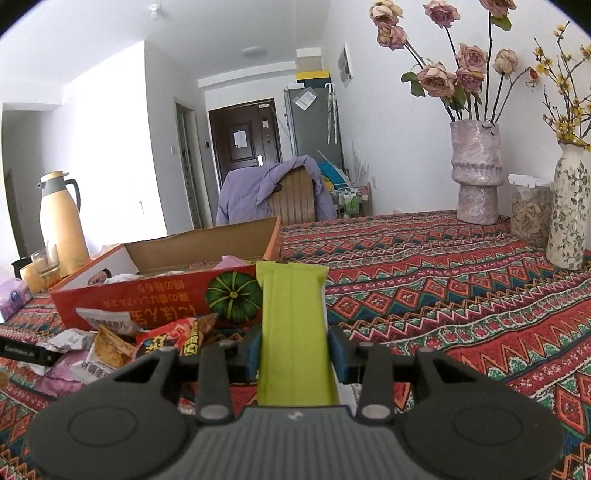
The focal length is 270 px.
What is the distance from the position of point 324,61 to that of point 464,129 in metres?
3.220

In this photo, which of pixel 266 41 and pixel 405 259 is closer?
pixel 405 259

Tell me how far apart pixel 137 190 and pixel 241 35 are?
7.472 ft

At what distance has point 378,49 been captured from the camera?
3.647 feet

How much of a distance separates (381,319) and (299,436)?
232mm

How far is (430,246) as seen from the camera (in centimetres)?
43.2

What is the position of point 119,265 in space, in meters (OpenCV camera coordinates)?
(-0.338, -0.003, 0.448)

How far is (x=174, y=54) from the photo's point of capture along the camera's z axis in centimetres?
248.7

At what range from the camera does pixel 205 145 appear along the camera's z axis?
4102 millimetres

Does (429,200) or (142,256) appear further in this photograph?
(429,200)

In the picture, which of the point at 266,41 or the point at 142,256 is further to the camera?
the point at 266,41

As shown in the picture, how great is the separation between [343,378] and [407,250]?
1.220 ft

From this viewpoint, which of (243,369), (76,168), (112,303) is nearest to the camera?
(243,369)

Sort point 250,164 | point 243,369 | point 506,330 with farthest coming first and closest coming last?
point 250,164 → point 506,330 → point 243,369

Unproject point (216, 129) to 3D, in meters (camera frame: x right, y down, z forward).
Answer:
(-1.423, -2.436, 4.295)

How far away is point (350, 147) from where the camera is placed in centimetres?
241.0

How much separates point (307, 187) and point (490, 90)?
2.870 feet

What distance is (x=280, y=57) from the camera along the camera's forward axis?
3.326 meters

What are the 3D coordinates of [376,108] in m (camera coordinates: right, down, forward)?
(0.501, -0.987, 1.455)

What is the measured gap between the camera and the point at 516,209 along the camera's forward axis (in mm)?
399

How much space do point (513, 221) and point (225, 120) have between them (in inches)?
191.59

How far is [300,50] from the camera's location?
290.9 cm

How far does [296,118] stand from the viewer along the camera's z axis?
108.39 inches
